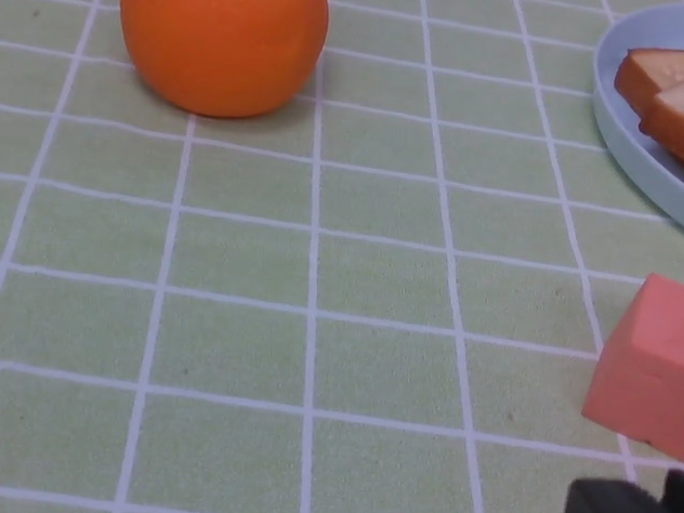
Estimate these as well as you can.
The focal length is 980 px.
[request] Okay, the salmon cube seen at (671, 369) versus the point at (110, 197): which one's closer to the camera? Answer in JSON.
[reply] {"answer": "salmon cube seen at (671, 369)"}
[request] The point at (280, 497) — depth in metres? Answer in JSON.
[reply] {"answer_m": 0.255}
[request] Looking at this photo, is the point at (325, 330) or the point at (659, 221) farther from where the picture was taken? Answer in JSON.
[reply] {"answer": "point at (659, 221)"}
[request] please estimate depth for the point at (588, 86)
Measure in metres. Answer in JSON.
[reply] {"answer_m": 0.448}
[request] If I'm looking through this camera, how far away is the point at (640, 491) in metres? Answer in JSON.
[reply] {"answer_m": 0.110}
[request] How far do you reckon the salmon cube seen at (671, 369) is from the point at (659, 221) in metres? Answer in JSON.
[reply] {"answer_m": 0.118}
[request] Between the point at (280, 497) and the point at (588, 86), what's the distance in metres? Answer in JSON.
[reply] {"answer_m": 0.268}
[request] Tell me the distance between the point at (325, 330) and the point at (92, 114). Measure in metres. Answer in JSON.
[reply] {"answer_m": 0.126}
